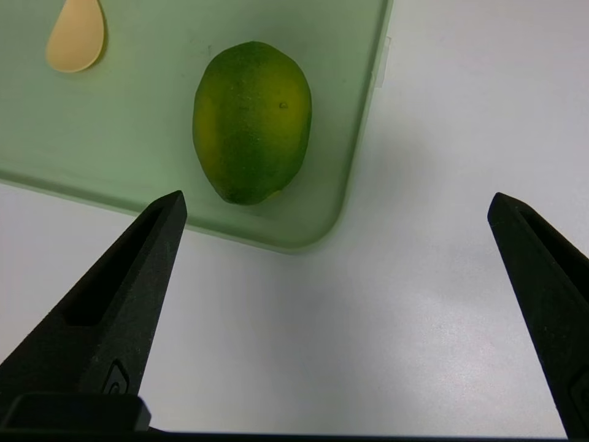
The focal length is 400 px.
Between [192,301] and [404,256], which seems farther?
[192,301]

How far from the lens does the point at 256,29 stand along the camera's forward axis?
24.8cm

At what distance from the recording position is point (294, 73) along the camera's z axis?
199 mm

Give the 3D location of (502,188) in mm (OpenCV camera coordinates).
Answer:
(121, -19, 228)

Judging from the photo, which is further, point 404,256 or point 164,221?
point 404,256

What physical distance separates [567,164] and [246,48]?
18.8 cm

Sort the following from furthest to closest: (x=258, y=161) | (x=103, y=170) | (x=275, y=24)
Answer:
1. (x=103, y=170)
2. (x=275, y=24)
3. (x=258, y=161)

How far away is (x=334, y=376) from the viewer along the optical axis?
25.0 cm

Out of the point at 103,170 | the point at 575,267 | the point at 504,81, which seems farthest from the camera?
the point at 103,170

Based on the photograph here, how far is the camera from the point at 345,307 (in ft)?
0.811

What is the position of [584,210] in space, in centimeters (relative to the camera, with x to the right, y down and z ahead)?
(16.4, -0.6, 22.0)

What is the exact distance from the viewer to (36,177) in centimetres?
28.2

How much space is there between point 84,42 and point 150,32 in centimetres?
4.5

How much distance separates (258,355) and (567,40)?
0.858ft

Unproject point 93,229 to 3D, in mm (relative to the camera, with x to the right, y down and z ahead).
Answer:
(-139, 6, 277)

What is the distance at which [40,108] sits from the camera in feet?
0.913

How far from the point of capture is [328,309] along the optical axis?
9.81 inches

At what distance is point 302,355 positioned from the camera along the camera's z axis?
0.253 m

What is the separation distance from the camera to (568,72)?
22.0 cm

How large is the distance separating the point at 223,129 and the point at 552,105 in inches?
7.24

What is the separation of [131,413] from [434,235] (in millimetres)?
211

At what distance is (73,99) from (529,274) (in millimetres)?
290

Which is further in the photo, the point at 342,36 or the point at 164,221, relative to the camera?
the point at 342,36
